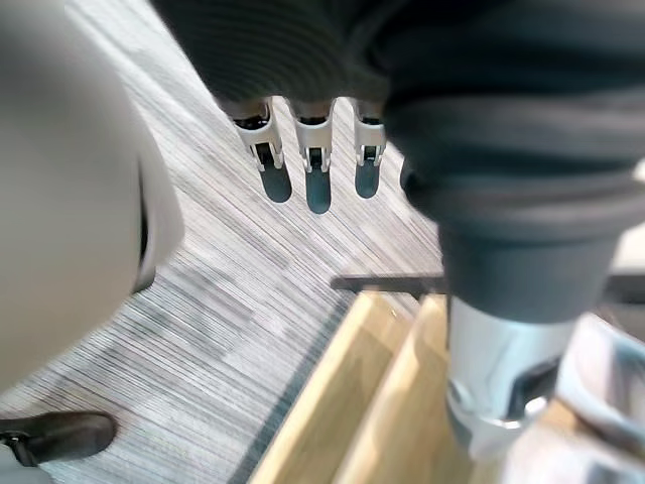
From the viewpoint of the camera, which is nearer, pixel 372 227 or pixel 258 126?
pixel 258 126

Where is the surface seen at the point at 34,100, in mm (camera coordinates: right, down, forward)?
(-107, -54, 108)

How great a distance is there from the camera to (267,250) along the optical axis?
57.7cm

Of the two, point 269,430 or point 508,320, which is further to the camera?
point 269,430

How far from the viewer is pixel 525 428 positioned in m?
0.105

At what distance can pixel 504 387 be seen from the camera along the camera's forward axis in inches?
3.29

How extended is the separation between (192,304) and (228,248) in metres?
0.110

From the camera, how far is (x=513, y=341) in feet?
0.222

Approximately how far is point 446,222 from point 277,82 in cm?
5.0

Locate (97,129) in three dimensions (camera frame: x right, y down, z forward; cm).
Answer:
(-10.7, -5.5, 13.8)

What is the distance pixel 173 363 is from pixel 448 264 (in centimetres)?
53.2

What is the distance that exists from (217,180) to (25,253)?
1.509 ft

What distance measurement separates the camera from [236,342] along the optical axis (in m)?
0.534

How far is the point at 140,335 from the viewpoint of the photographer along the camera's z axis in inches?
18.36

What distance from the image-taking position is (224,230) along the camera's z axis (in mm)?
542

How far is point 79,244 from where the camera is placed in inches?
5.41

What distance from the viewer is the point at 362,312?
21.15 inches

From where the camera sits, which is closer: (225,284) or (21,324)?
(21,324)

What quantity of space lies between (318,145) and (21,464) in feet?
1.817

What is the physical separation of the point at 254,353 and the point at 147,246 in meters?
0.395

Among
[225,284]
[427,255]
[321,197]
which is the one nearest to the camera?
[321,197]

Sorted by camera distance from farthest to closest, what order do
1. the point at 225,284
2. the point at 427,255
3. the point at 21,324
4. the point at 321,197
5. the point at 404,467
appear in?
the point at 427,255
the point at 225,284
the point at 404,467
the point at 321,197
the point at 21,324

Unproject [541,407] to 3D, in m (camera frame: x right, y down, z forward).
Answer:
(0.067, 0.050, 0.097)
